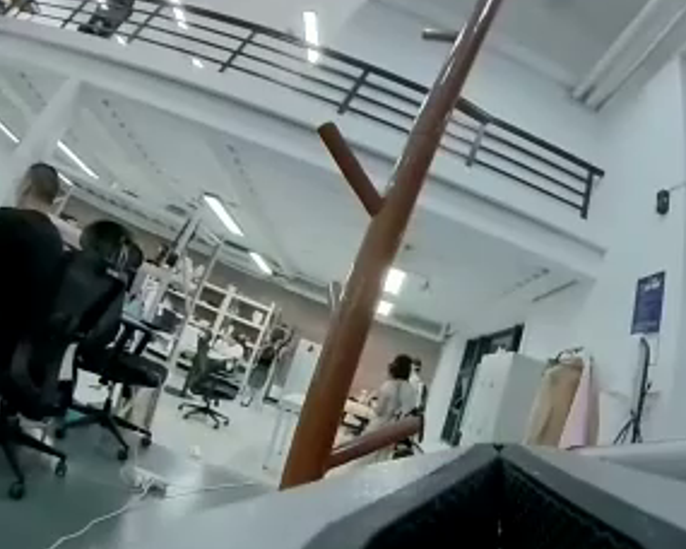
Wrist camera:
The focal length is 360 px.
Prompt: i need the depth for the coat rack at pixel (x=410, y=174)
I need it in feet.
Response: 1.1

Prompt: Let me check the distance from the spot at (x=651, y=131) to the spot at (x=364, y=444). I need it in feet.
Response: 12.3

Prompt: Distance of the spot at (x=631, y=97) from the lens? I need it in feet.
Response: 9.4

